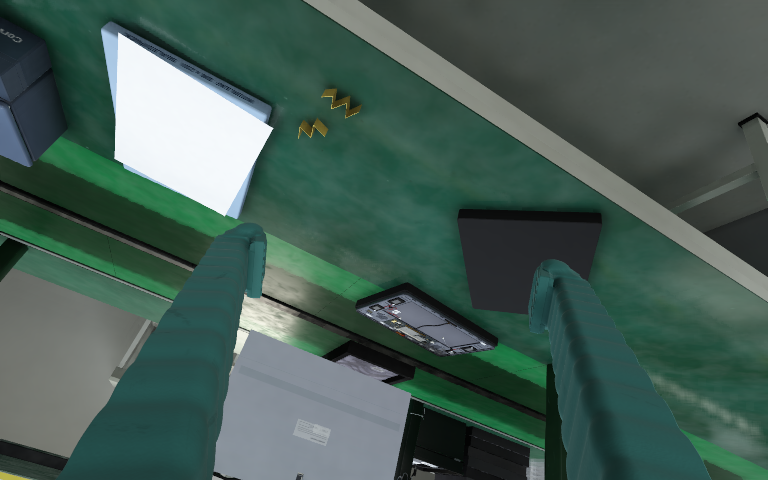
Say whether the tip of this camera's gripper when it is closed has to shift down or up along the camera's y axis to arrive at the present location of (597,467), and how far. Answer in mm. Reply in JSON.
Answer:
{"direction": "down", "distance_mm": 29}

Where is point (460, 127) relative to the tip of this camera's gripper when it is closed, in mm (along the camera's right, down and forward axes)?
(85, -164, 208)

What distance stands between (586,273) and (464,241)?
0.201 m

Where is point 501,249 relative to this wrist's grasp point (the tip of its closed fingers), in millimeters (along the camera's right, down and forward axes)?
(179, -8, 360)

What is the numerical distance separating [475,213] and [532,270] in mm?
158

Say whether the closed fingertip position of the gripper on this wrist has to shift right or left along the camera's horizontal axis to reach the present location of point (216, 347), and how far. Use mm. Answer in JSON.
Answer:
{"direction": "left", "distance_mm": 59}

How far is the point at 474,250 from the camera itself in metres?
0.683

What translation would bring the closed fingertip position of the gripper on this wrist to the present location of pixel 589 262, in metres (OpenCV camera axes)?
(0.307, 0.011, 0.332)

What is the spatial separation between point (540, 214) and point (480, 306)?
11.91 inches

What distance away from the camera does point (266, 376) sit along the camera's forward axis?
891 mm

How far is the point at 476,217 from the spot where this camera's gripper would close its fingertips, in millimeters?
345

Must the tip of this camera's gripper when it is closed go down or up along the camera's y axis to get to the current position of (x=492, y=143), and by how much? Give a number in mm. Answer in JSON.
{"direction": "up", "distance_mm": 146}

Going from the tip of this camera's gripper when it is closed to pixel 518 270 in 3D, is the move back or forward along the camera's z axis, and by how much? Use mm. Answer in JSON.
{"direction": "forward", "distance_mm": 397}

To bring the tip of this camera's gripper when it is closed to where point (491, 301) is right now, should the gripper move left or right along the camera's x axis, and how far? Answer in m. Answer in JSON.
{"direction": "right", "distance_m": 0.202}

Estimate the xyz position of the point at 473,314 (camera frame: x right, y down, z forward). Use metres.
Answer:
(0.201, 0.167, 0.920)

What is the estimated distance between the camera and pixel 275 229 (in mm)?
829

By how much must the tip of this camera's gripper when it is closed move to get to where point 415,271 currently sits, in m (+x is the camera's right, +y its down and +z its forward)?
(0.053, 0.040, 0.526)

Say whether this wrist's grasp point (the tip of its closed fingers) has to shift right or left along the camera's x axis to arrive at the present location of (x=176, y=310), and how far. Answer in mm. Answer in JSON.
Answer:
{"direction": "left", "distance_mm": 80}

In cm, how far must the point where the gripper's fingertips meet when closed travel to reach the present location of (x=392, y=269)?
54.4

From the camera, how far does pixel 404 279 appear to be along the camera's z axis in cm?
86.7
